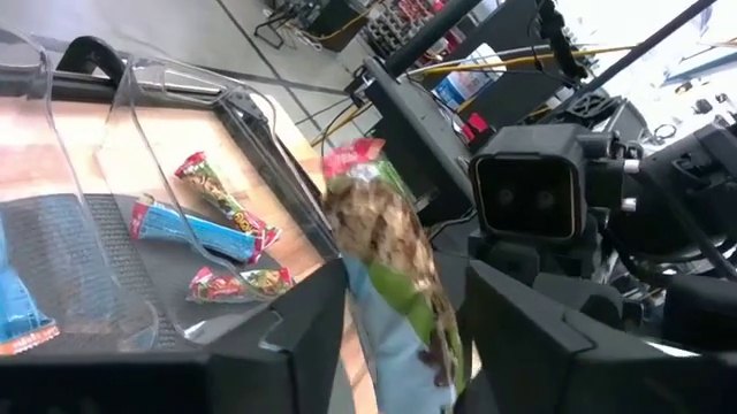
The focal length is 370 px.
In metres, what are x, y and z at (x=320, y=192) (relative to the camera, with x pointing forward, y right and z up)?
(0.590, -0.081, 0.028)

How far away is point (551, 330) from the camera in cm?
6.5

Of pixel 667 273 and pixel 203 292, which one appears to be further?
pixel 203 292

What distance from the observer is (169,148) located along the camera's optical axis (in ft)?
1.402

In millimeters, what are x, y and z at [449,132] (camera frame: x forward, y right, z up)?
(980, 205, 204)

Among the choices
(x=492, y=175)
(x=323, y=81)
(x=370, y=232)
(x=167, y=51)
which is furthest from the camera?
(x=323, y=81)

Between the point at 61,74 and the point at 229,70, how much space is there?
2.492 metres

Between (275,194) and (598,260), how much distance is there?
1.376 ft

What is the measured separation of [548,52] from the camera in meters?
0.914

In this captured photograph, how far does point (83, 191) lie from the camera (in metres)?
0.321

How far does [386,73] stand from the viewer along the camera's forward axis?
0.862 m

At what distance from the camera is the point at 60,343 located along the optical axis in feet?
0.805

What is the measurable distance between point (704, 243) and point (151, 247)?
39.4 cm

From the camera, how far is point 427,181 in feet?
2.690

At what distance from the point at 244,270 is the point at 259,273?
1.7cm

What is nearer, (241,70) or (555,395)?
(555,395)

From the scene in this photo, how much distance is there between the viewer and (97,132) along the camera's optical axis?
0.368 m

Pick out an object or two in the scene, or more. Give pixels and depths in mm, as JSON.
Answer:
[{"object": "tan-green granola bar", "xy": [386, 248], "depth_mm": 99}]
